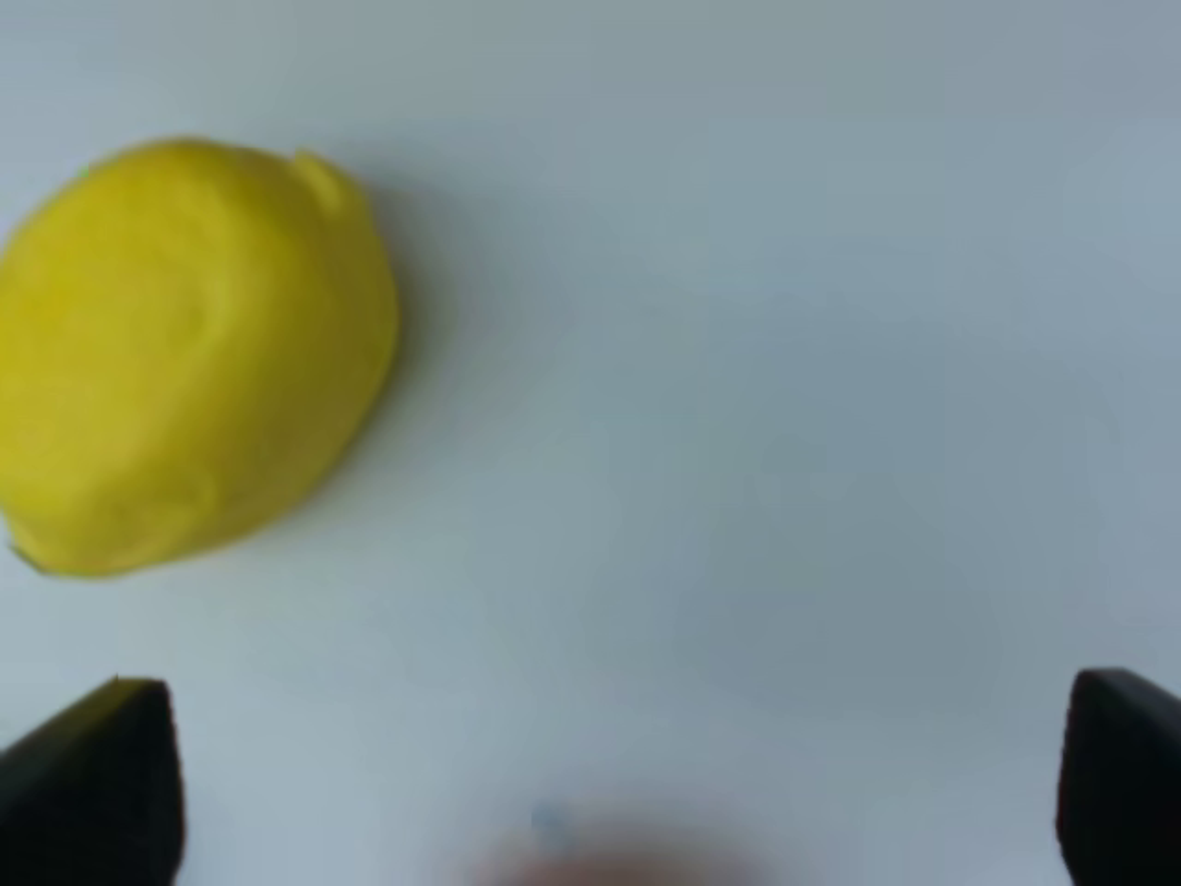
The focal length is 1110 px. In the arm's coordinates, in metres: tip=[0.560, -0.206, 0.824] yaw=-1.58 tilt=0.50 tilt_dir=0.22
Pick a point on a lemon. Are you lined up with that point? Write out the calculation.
Lemon: pixel (198, 299)
Where the gripper would land: (674, 659)
Error right in the image ≈ -0.072 m
Error up in the image ≈ 0.060 m
Image right, in the arm's axes = (cos(yaw), sin(yaw)) = (cos(-1.58), sin(-1.58)) = (-0.009, -1.000)
Image up, in the arm's axes = (-sin(yaw), cos(yaw)) = (1.000, -0.009)
Move = error right × image right + error up × image up = -0.072 × (-0.009, -1.000) + 0.060 × (1.000, -0.009) = (0.061, 0.071) m
New position = tip + move = (0.560, -0.206) + (0.061, 0.071) = (0.621, -0.135) m
Distance to move = √(0.061² + 0.071²) = 0.094 m
Lined up (within 0.02 m)? 0.094 ≥ 0.02, so no
